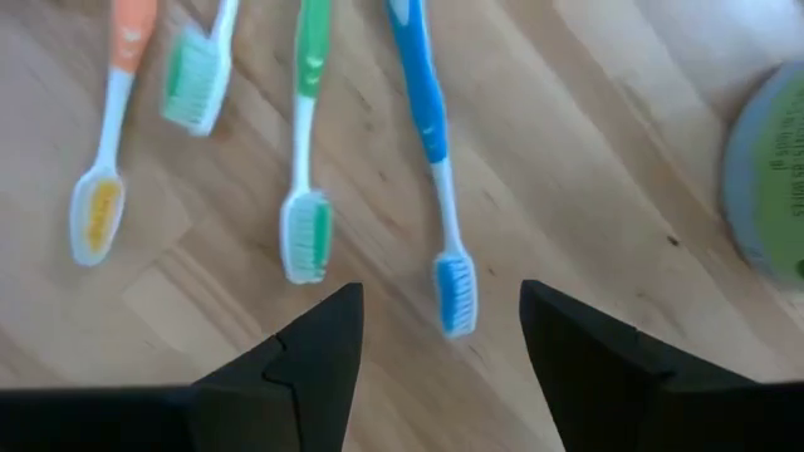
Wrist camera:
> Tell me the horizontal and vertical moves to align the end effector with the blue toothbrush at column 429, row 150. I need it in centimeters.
0.4 cm left and 3.0 cm up
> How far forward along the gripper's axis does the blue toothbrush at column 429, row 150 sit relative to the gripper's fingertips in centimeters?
4.9 cm
